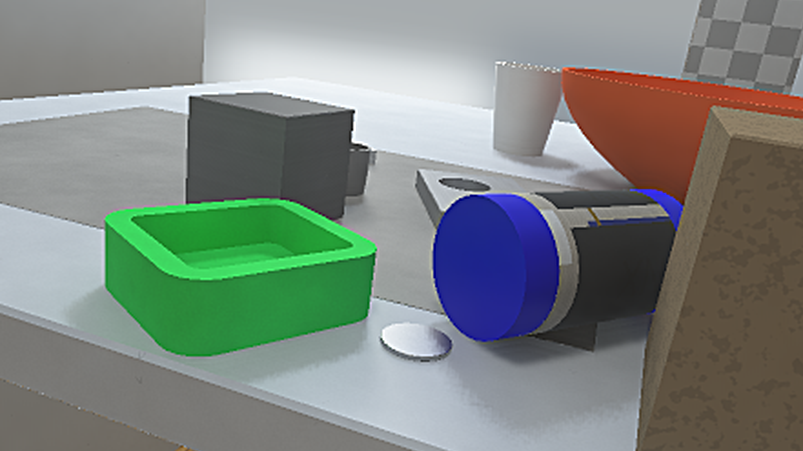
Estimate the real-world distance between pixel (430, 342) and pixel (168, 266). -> ~92 mm
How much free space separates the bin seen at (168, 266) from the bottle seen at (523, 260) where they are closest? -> ~24 mm
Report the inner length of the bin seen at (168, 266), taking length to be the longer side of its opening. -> ~64 mm
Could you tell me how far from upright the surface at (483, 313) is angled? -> ~0°
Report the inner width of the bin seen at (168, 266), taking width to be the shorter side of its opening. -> ~58 mm
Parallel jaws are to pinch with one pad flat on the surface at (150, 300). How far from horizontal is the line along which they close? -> ~0°
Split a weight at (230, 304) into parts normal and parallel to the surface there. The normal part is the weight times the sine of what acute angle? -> ~0°
